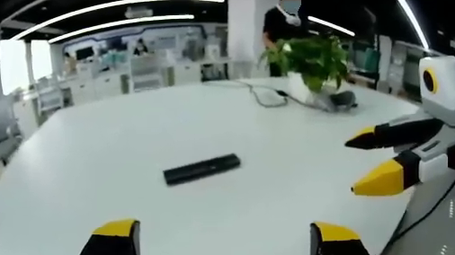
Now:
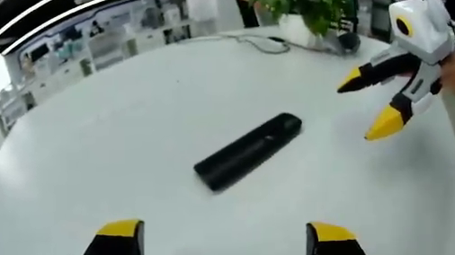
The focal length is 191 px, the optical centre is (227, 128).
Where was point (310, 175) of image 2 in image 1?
[224, 191]
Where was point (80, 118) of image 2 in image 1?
[110, 127]
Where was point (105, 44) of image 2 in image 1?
[145, 66]
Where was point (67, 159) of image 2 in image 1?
[95, 150]
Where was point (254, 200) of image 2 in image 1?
[183, 194]
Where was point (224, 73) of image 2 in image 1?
[218, 118]
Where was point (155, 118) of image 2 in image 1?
[157, 140]
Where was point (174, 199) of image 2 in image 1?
[146, 183]
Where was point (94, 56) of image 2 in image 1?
[134, 73]
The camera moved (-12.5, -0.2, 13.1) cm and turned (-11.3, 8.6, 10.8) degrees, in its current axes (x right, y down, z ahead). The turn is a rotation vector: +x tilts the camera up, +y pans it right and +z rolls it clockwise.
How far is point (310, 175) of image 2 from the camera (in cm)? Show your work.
Match in image 1: (224, 191)
Lens distortion: too large to triangulate
Estimated depth: about 18.3 cm
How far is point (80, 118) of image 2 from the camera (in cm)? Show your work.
Match in image 1: (110, 127)
Lens distortion: too large to triangulate
Estimated depth: about 33.9 cm
